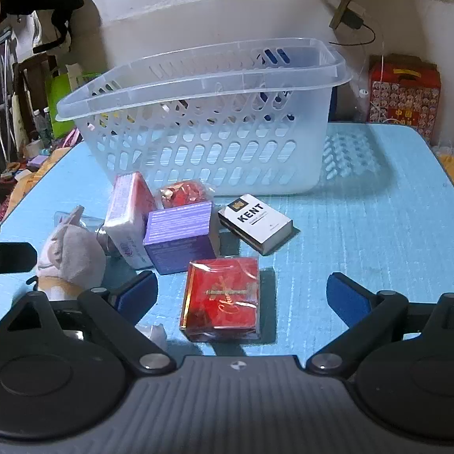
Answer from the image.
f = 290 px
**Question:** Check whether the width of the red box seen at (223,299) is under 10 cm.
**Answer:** yep

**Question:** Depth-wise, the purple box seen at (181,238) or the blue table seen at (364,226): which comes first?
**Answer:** That would be the purple box.

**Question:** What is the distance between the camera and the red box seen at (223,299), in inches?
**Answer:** 7.1 in, roughly.

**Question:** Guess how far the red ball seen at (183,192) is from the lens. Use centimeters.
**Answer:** I'd say 24.0 cm.

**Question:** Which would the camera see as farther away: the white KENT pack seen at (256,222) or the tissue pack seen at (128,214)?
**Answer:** Farther: the white KENT pack

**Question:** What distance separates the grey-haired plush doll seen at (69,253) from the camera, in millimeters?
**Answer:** It's about 178 mm away.

